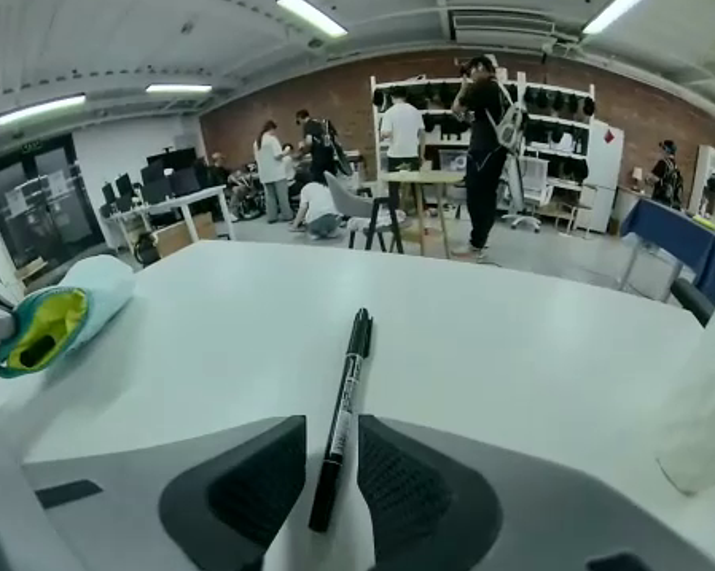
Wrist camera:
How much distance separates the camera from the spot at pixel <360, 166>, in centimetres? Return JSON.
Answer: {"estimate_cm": 393.0}
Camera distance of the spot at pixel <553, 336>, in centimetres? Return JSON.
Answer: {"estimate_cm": 16.2}
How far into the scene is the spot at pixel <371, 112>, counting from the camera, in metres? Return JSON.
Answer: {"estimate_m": 3.631}
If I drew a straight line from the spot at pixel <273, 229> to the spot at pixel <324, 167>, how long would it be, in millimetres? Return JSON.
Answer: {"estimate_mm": 1137}
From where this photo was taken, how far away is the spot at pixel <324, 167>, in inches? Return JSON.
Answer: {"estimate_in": 125.8}
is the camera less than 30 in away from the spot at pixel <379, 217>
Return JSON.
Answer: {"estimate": false}
